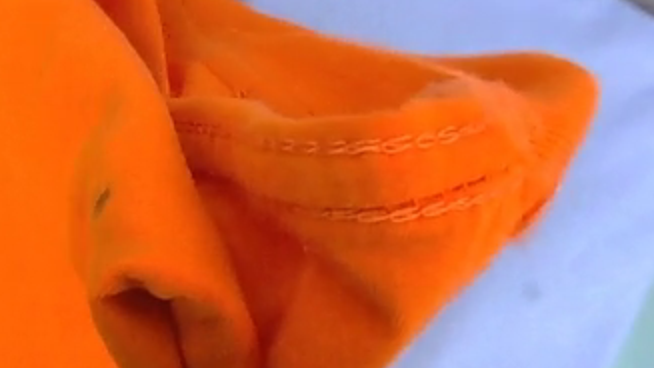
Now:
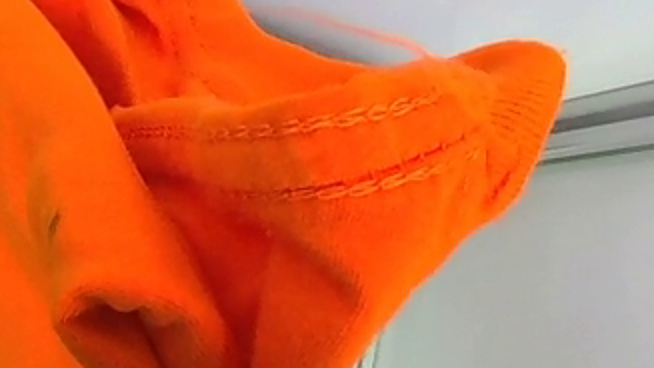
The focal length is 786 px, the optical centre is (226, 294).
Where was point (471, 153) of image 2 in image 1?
moved
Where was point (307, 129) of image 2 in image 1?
moved
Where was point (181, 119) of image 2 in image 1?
moved
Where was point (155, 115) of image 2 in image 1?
moved
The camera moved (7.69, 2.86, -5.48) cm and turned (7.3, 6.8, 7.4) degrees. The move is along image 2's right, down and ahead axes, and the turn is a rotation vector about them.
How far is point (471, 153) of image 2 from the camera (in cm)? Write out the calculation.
Same point in image 1: it moved, so can't triangulate
Depth ≈ 9.9 cm
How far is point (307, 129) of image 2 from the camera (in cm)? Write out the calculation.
Same point in image 1: it moved, so can't triangulate
Depth ≈ 9.8 cm
